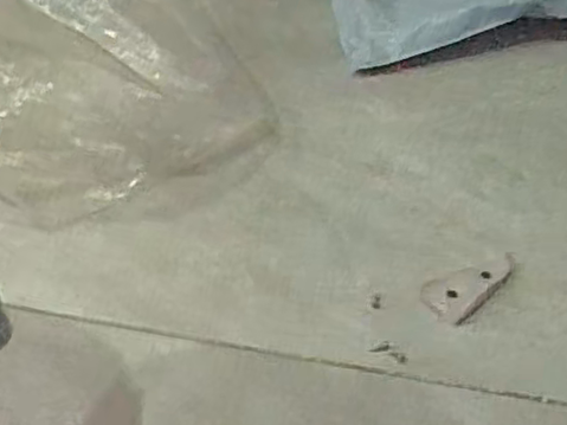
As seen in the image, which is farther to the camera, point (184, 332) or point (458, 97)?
point (458, 97)

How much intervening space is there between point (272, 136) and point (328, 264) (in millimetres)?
118

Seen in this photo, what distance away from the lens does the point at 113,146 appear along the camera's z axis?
0.58 metres

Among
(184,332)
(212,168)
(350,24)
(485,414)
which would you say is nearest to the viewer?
(485,414)

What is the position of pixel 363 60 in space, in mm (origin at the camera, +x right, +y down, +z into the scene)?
(61, -115, 617)

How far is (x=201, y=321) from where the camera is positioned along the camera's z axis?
48.5cm

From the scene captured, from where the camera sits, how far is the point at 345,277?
1.616 feet

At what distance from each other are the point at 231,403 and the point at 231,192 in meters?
0.15

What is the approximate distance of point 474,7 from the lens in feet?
2.01

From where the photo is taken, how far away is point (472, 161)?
0.55 meters

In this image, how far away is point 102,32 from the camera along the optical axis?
0.56 m

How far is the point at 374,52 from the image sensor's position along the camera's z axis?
2.025 ft

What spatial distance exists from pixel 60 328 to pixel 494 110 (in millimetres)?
328

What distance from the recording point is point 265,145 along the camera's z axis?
57.3cm

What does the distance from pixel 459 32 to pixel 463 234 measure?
0.609ft

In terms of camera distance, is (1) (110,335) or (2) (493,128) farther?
(2) (493,128)

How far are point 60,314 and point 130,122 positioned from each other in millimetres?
166

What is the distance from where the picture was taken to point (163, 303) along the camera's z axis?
1.619ft

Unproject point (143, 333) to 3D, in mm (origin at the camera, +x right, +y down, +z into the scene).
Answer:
(-81, 69, 480)

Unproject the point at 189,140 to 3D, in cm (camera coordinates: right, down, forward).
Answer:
(-6.5, -5.1, 57.4)

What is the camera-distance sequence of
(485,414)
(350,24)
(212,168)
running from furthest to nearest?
(350,24) → (212,168) → (485,414)

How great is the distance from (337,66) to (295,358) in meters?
0.25
